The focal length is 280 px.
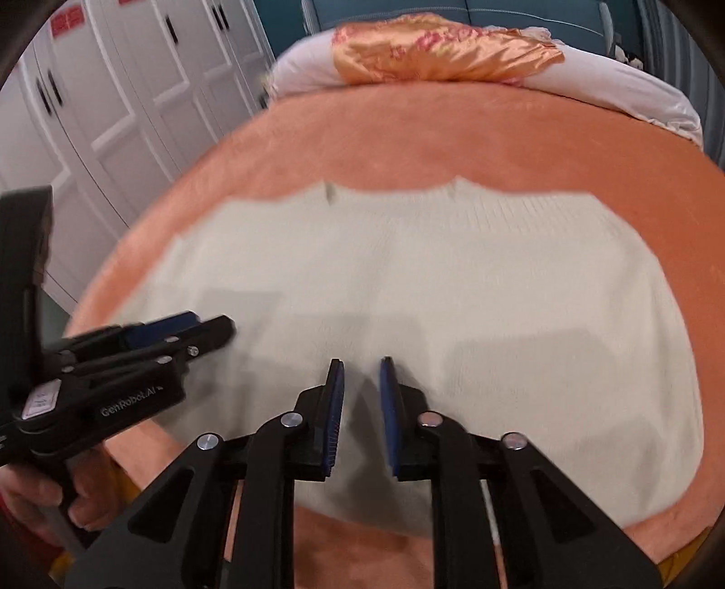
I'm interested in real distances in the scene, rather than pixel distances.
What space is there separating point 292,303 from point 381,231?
9.2 centimetres

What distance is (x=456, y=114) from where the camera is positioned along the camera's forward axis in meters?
0.434

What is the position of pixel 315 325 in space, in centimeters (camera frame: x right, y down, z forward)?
(-2.8, 1.9, 17.4)

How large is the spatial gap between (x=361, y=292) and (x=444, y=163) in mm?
236

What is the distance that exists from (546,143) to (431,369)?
412mm

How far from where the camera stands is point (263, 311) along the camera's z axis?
190 mm

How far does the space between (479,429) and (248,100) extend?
200.4 centimetres

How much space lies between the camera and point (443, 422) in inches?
3.02

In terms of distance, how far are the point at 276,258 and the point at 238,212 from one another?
0.124 metres

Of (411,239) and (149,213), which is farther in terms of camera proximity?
(149,213)

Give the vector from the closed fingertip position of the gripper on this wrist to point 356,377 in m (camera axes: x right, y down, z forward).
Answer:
(-0.003, 0.008, 0.019)

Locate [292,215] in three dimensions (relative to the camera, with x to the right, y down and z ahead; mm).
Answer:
(-68, -80, 267)

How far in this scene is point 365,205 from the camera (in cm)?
25.8

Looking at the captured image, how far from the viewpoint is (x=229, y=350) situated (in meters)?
0.173

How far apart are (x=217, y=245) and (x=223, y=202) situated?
0.594 ft

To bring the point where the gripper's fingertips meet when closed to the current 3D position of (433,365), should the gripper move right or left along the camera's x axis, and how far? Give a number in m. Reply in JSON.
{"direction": "right", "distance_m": 0.038}

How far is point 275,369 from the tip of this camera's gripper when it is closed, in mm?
60

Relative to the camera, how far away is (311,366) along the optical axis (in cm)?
15.6

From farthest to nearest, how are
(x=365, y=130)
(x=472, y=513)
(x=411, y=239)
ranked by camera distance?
(x=365, y=130)
(x=411, y=239)
(x=472, y=513)

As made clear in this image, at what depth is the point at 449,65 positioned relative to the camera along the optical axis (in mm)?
601

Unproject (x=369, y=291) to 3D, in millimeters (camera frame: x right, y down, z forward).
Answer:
(6, -3, 184)

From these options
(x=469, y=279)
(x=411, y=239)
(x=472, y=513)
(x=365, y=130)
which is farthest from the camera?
(x=365, y=130)

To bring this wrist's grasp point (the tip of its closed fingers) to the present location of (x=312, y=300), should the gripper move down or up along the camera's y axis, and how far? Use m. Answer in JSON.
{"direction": "up", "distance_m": 0.034}

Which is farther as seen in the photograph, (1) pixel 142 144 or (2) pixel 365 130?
(1) pixel 142 144

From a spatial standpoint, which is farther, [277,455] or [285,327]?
[285,327]

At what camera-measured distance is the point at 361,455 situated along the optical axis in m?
0.124

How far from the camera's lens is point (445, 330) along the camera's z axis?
15.6 centimetres
